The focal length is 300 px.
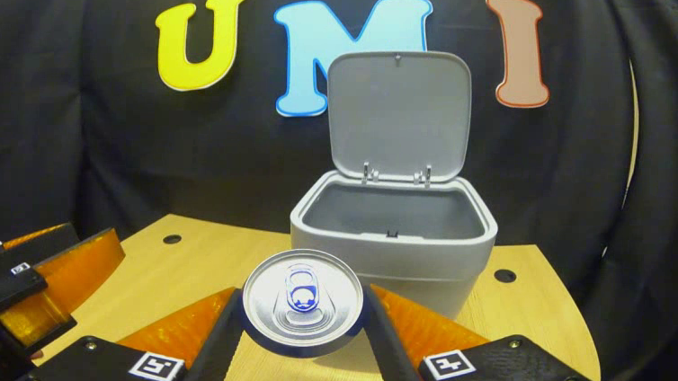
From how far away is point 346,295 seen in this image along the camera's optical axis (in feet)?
0.446

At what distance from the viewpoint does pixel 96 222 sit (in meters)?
0.745

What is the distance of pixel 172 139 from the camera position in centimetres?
68.6

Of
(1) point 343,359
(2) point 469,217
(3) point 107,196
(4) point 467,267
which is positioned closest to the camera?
(4) point 467,267

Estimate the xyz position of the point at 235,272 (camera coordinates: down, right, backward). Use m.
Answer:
(0.206, -0.218, -0.568)

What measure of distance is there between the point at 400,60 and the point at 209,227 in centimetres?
70.0

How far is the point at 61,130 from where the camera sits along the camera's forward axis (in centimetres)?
59.0

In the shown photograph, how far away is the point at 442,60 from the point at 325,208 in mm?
263

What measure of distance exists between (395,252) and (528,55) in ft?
1.928

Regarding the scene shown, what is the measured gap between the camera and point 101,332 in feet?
0.967

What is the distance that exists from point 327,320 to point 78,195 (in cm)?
104.6

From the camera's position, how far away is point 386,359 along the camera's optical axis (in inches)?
3.70

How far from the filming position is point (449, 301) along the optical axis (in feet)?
0.823

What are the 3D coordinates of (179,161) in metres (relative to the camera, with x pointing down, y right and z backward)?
(-0.088, -0.445, -0.708)

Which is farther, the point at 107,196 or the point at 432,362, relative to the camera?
the point at 107,196

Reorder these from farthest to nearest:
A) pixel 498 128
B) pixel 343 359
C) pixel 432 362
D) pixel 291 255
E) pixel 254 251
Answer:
pixel 254 251
pixel 498 128
pixel 343 359
pixel 291 255
pixel 432 362

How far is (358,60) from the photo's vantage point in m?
0.328

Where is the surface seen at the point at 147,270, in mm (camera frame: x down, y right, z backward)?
(215, -420, -515)

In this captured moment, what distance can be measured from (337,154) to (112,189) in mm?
862

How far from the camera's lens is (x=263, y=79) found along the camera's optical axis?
588 mm

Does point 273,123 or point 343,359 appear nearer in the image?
point 343,359

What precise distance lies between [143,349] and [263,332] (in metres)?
0.057

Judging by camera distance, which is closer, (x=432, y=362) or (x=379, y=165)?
(x=432, y=362)
